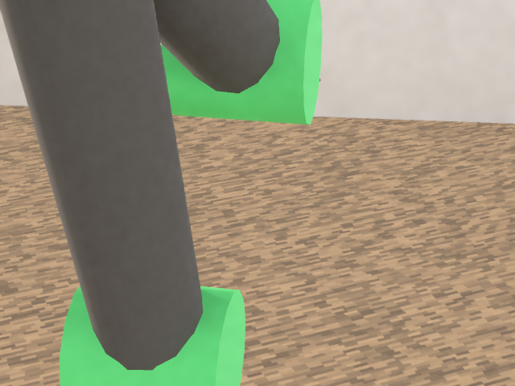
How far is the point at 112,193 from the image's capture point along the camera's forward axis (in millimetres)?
481

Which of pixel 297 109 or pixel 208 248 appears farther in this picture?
pixel 208 248

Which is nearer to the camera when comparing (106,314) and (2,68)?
(106,314)

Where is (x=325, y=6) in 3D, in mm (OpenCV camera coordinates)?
(230, -632, 3616)

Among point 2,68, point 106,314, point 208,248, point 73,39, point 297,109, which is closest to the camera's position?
point 73,39

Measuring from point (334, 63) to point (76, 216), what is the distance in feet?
10.676

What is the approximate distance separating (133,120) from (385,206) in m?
2.732

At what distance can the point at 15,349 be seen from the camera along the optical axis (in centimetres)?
249.1

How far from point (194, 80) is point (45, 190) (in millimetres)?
2680

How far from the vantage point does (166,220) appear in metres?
0.510

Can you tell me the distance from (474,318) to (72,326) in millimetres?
2124

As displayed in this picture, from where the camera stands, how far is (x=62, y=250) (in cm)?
291.8

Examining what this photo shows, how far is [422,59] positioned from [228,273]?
1.261 m

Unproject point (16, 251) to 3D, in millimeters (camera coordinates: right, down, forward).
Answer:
(-656, 159, 2914)

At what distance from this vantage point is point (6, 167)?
11.181 feet

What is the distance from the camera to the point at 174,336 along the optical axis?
0.565 metres

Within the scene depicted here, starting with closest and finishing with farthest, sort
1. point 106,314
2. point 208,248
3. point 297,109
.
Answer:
point 106,314 → point 297,109 → point 208,248

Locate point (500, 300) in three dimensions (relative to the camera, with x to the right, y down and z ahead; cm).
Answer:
(60.9, 26.9, 268.0)

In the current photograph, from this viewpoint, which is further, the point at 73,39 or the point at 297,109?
the point at 297,109

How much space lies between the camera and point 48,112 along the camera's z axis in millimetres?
453

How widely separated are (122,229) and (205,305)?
108 millimetres

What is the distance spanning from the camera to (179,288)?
546 millimetres

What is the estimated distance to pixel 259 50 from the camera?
0.608 metres
